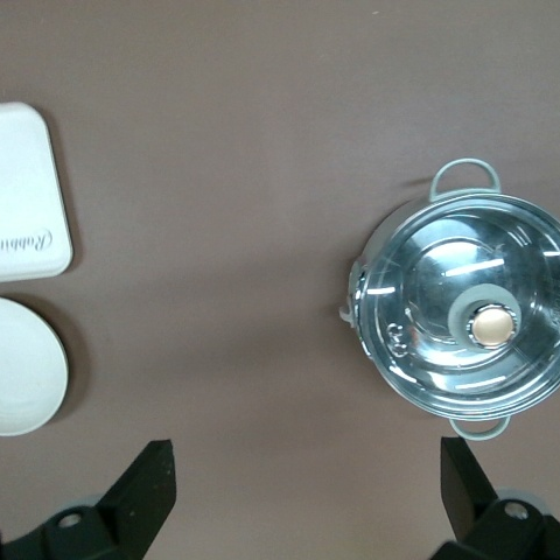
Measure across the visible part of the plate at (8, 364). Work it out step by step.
Physical size ≈ 19.1 cm
Edges: (15, 302), (15, 435)
Size in the image = 435 - 302 = 133 px
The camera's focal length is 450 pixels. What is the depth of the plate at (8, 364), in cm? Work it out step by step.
Depth = focal length · physical size / size in the image = 450 · 19.1 / 133 = 64.6 cm
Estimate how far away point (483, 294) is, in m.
0.431
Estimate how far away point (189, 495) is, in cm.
66.1
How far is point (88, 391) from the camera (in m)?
0.639
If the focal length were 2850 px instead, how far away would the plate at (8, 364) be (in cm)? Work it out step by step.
Depth = focal length · physical size / size in the image = 2850 · 19.1 / 133 = 409.3 cm
